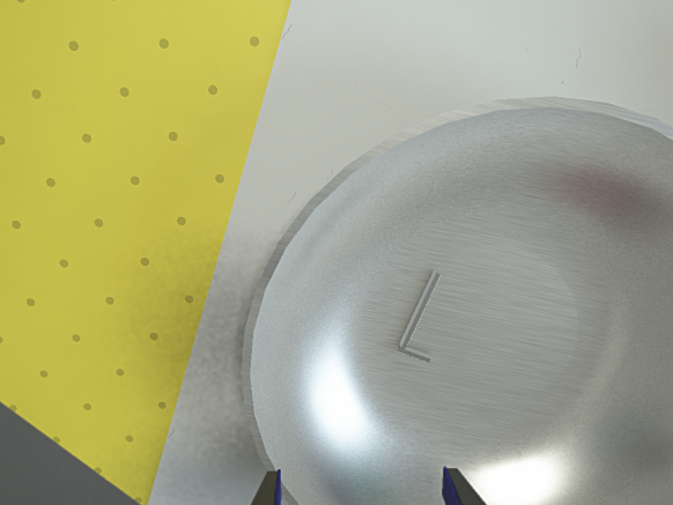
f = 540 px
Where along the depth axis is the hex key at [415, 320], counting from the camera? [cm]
21.2 cm or so.
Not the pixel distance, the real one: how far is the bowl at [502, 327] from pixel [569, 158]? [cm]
Just about 7.1 cm.
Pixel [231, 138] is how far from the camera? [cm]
Estimated at 20.0 cm.
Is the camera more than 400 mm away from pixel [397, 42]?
No
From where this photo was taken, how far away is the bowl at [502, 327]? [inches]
About 8.5 in.
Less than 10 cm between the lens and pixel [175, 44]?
No
